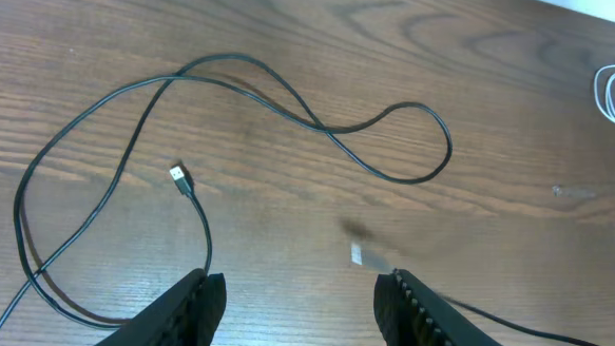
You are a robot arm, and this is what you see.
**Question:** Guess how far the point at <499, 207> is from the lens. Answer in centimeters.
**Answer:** Approx. 48.2 cm

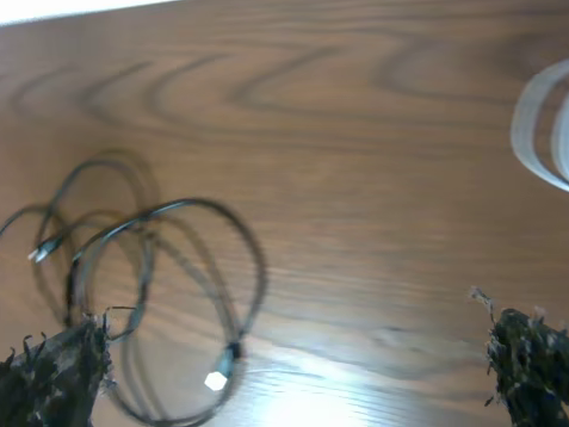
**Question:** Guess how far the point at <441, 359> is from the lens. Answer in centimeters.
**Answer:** Approx. 29.5 cm

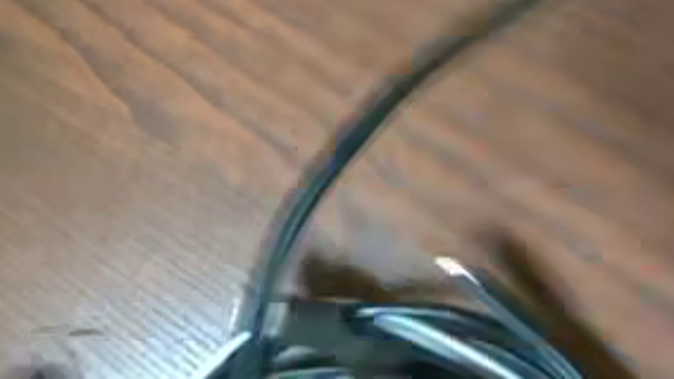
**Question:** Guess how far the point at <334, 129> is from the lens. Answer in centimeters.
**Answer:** Approx. 24.8 cm

